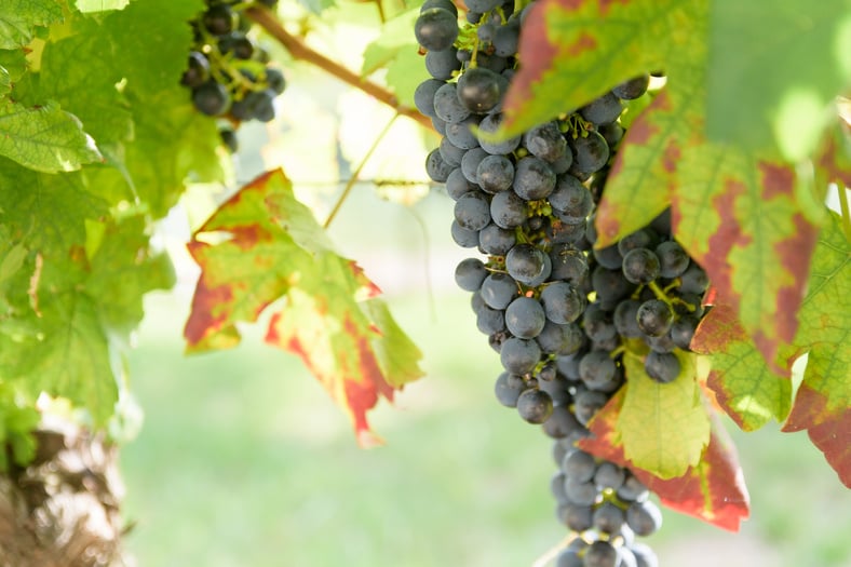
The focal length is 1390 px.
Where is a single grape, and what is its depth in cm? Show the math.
Pixel: (481, 90)
Edges: (458, 96), (508, 81)
Span in the image = sqrt((508 - 458)^2 + (96 - 81)^2) = 52 px
Actual span: about 1.5 cm
Depth = focal length * actual span / span in the image = 1390 * 1.5 / 52 = 40.1 cm
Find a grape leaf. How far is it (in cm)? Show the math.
Pixel: (310, 293)
Edges: (211, 217), (392, 390)
Span in the image = sqrt((392 - 211)^2 + (390 - 217)^2) = 250 px
Actual span: about 9.5 cm
Depth = focal length * actual span / span in the image = 1390 * 9.5 / 250 = 52.8 cm
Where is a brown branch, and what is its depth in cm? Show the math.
Pixel: (329, 65)
Edges: (245, 11), (433, 127)
Span in the image = sqrt((433 - 245)^2 + (127 - 11)^2) = 221 px
Actual span: about 8.9 cm
Depth = focal length * actual span / span in the image = 1390 * 8.9 / 221 = 56.0 cm
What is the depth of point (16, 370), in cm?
50.8
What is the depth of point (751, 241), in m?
0.35
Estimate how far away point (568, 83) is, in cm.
34.0
